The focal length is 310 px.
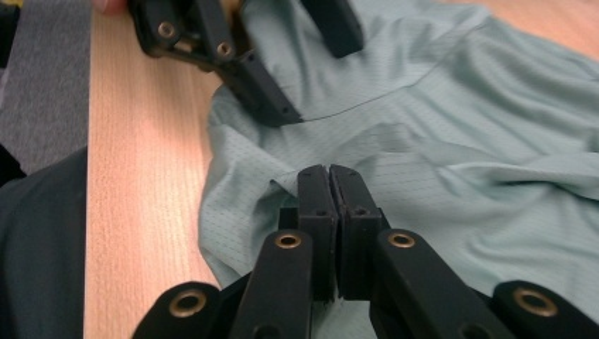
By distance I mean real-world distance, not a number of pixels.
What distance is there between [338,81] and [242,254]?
118 mm

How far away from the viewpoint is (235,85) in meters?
0.141

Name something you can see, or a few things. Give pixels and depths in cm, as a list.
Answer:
- shirt (454, 119): 17.8 cm

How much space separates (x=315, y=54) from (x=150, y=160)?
0.368 ft

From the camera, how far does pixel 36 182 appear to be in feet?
0.709

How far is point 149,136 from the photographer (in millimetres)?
156

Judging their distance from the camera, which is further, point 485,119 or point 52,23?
point 52,23

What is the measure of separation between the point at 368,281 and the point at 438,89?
14.7 centimetres

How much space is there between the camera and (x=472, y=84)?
0.608 ft

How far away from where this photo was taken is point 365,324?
10.3 cm

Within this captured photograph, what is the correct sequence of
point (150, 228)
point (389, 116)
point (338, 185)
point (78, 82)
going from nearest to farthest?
point (338, 185)
point (150, 228)
point (389, 116)
point (78, 82)

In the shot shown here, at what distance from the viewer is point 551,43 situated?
20.5 centimetres

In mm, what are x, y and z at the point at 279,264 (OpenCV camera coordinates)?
(-4, 19, 62)

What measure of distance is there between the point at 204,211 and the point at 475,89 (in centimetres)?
17.1

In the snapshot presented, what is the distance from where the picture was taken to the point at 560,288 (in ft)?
0.417

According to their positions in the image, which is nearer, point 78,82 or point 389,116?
point 389,116

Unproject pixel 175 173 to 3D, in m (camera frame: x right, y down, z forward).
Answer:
(-0.059, 0.002, 0.147)

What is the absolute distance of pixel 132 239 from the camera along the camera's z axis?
13.2 centimetres
